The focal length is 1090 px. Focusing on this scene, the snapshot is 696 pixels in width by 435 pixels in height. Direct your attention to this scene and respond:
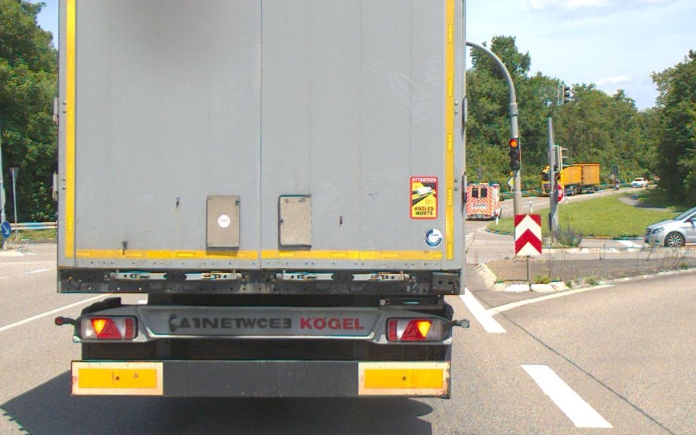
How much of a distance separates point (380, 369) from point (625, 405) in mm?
2625

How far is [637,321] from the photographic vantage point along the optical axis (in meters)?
14.8

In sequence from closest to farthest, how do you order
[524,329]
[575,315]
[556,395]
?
[556,395] < [524,329] < [575,315]

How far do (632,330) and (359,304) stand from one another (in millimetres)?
5917

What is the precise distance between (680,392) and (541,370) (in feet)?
4.88

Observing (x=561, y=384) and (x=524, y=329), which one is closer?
(x=561, y=384)

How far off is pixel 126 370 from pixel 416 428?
188 centimetres

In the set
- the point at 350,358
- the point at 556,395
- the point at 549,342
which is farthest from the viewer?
the point at 549,342

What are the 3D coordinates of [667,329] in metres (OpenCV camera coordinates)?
(4.07, 1.36, 13.82)

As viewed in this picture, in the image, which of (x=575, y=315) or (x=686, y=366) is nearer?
(x=686, y=366)

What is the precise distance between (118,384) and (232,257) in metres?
1.06

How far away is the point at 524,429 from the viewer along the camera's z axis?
24.7 feet

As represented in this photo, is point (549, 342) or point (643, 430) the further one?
point (549, 342)

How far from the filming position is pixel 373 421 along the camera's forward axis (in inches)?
289

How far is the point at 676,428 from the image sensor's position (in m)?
7.67

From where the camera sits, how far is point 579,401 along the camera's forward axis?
8.63m

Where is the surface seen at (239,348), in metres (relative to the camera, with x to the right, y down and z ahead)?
(-0.77, 0.88, 7.70)

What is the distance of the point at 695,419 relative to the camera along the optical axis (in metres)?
7.93

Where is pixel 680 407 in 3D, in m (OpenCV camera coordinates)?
(2.59, 1.41, 8.44)

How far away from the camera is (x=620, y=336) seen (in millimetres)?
13034

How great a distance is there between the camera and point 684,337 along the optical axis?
1299 centimetres

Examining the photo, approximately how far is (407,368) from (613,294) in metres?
12.7

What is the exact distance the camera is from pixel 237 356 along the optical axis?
7.85 m
